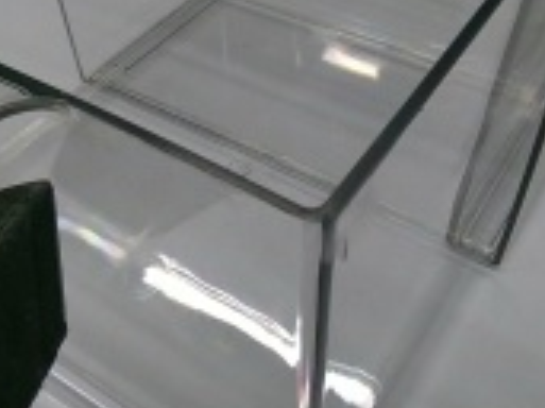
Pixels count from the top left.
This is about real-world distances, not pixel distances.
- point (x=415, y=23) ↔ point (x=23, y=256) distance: 22.0 centimeters
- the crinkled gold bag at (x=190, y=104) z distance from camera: Not in this picture
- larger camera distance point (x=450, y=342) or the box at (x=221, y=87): The box at (x=221, y=87)
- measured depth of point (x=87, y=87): 24.8 centimeters
